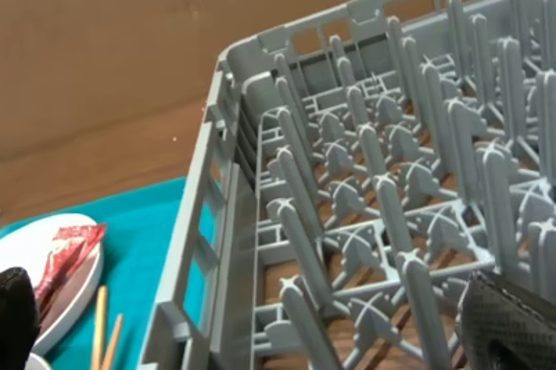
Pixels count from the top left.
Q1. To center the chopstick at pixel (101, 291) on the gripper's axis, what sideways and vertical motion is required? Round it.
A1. It's 12 cm left and 20 cm down.

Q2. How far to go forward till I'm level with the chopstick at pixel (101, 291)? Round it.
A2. 20 cm in the pointing direction.

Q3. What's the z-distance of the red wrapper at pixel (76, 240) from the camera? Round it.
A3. Its depth is about 39 cm.

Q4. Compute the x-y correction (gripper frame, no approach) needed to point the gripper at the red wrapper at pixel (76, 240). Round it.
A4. You'd move 15 cm left and 18 cm down.

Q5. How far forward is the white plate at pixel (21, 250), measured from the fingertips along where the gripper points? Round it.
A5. It's 29 cm.

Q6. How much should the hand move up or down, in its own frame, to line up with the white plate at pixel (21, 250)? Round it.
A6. Shift 23 cm down.

